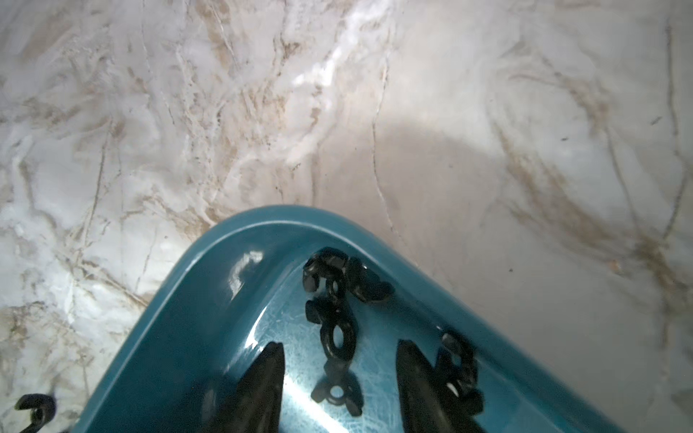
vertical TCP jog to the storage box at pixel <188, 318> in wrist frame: up: 0.5in
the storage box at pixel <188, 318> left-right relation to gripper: left
